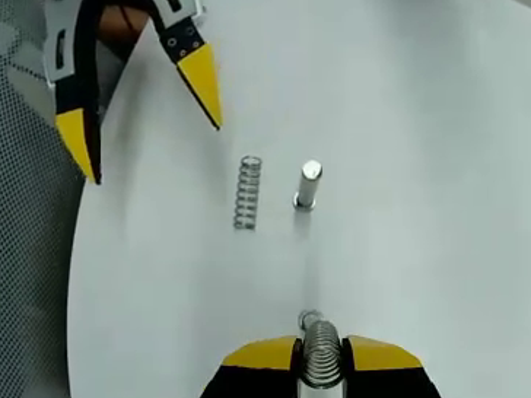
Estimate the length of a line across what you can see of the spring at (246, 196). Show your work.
Physical size: about 5.4 cm
Edge pixels: (244, 227), (250, 156)
Size in pixels = sqrt((250 - 244)^2 + (227 - 156)^2) = 71 px
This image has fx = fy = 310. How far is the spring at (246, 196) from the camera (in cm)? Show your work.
Depth = focal length * physical size / size in pixels = 310 * 5.4 / 71 = 23.6 cm
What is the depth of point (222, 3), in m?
0.29
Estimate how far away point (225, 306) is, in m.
0.20
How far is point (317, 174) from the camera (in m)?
0.17
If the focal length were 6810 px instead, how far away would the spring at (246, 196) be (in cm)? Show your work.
Depth = focal length * physical size / size in pixels = 6810 * 5.4 / 71 = 517.9 cm
